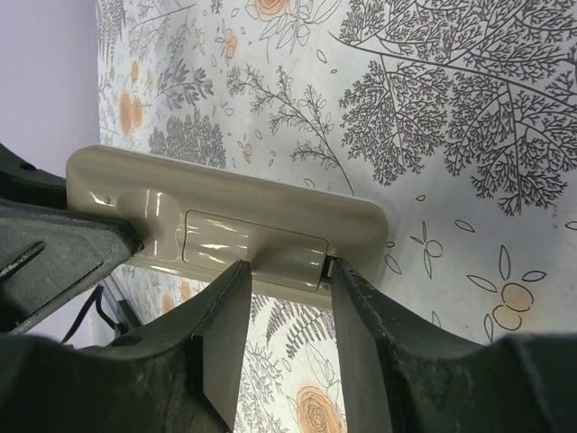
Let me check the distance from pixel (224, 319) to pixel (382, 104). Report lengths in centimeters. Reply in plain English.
I'd say 10.6 cm.
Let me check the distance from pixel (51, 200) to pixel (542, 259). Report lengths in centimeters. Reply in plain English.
I'd say 19.9 cm.
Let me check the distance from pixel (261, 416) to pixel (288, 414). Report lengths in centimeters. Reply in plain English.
I'd say 3.4 cm.
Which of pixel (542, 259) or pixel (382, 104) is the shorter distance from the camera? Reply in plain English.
Pixel (542, 259) is nearer.
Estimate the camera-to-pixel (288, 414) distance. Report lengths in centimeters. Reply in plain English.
Roughly 23.2 cm from the viewpoint.
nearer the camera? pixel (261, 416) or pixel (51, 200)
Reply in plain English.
Should be pixel (51, 200).
